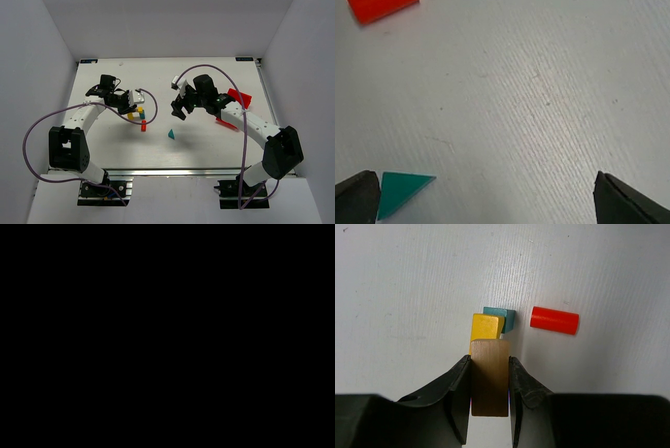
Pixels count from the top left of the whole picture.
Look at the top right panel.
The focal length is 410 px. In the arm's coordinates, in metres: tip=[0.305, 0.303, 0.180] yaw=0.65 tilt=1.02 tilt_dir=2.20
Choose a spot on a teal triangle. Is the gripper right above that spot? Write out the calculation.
Teal triangle: at (402, 189)
Where the gripper would land: (487, 187)
Gap right in the image ≈ -0.060 m
Gap up in the image ≈ -0.002 m
Image right, in the arm's axes = (cos(yaw), sin(yaw)) = (cos(0.65), sin(0.65)) = (0.796, 0.605)
Image up, in the arm's axes = (-sin(yaw), cos(yaw)) = (-0.605, 0.796)
Move = gap right × image right + gap up × image up = -0.060 × (0.796, 0.605) + (-0.002) × (-0.605, 0.796) = (-0.047, -0.038) m
Target = tip + move = (0.305, 0.303) + (-0.047, -0.038) = (0.258, 0.265) m
Length of the move = √((-0.047)² + (-0.038)²) = 0.060 m
Lined up (within 0.02 m)? 0.060 ≥ 0.02, so no
